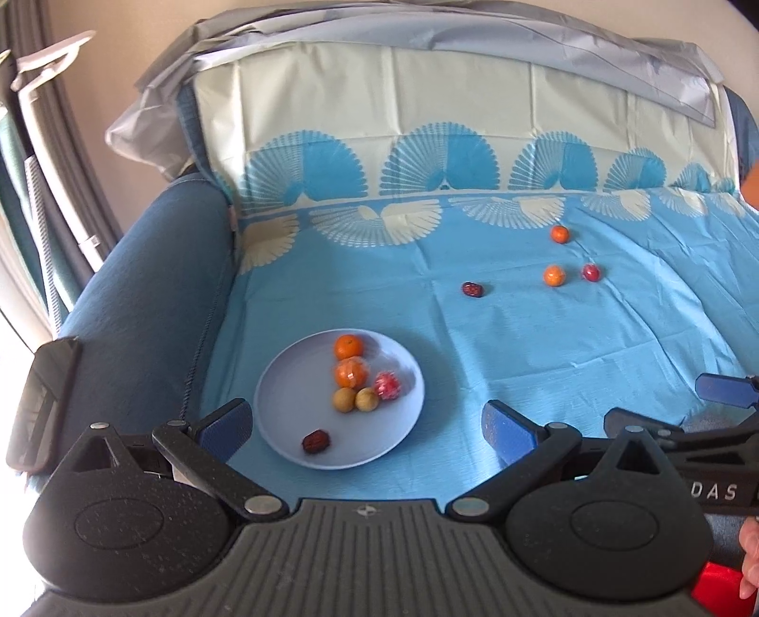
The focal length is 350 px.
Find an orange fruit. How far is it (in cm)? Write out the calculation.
Location: (349, 345)
Edge pixels: (333, 349), (362, 343)
Size in the image = √((362 - 333)² + (349 - 343)²) = 30 px
Real size ≈ 3.9 cm
Depth = focal length × real size / size in the image = 350 × 3.9 / 30 = 45.5 cm
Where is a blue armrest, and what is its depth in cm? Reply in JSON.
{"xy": [146, 322], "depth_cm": 36.8}
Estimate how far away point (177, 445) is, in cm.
7.9
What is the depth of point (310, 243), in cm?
68.7
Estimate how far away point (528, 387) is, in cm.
40.2
